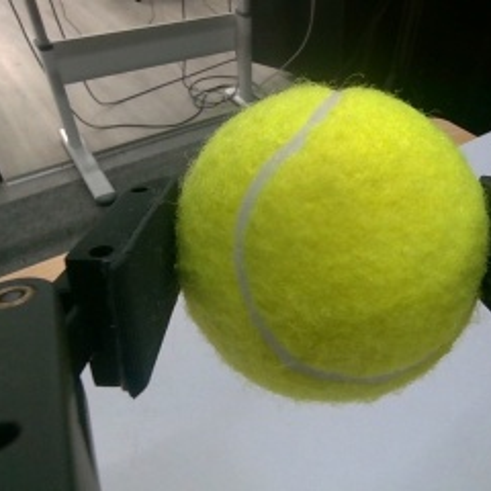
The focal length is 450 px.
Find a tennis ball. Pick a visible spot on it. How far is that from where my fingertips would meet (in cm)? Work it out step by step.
Where the fingertips would meet: at (317, 226), depth ≈ 10.8 cm
Tennis ball: at (332, 226), depth ≈ 8.4 cm
Ahead = object depth − fingertip depth = 8.4 − 10.8 = -2.4 cm
Right of the fingertips ≈ 0.2 cm
Down from the fingertips ≈ 0.1 cm
Straight-line distance = √(ahead² + right² + down²) = √((-2.4)² + 0.2² + 0.1²) = 2.4 cm
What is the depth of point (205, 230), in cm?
9.4
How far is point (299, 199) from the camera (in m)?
0.084
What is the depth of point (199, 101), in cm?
213.5
